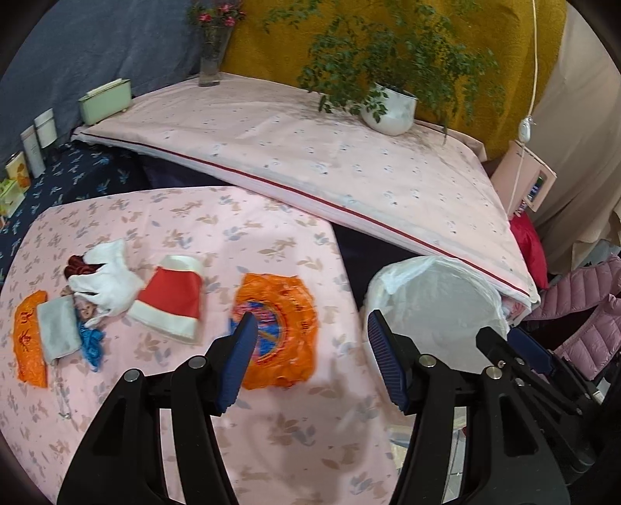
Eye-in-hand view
Operator: Need to know the nearer one: the potted plant located at 388,109 or the pink floral table located at 194,218.
Robot: the pink floral table
Operator: what's the real distance the flower vase located at 212,58 to the orange wrapper located at 280,326
Robot: 105.4 centimeters
Operator: how far away is the surface at 498,253 from the camera in this shot
Robot: 34.8 centimeters
Operator: Length of the straight line joining the raised pink covered platform located at 311,163 and the potted plant located at 388,109?
Robot: 33.7 centimeters
Operator: How far is the raised pink covered platform located at 311,163 from me, looking through this camera?
Robot: 39.3 centimeters
Operator: So how far is the pink floral table located at 194,218 from the surface at 498,253?
Robot: 52.6 centimeters
